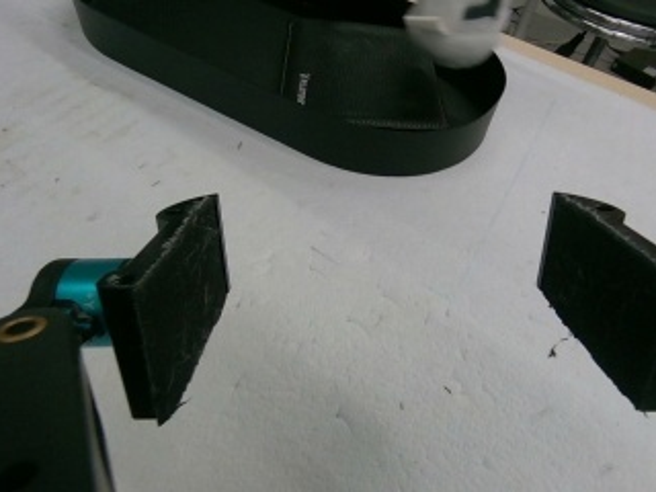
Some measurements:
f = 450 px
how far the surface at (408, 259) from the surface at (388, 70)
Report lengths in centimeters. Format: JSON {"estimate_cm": 13.7}
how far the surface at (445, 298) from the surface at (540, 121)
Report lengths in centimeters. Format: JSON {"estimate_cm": 17.0}
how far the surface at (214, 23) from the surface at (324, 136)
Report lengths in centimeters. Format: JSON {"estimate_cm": 15.8}
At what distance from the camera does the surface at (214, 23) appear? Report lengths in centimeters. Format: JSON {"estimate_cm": 32.1}
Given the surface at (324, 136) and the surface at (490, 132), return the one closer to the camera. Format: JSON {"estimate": "surface at (324, 136)"}
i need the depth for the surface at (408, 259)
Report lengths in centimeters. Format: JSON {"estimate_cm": 20.6}
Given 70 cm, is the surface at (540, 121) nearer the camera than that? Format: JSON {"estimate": true}
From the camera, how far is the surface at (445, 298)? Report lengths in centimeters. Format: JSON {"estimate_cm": 19.4}
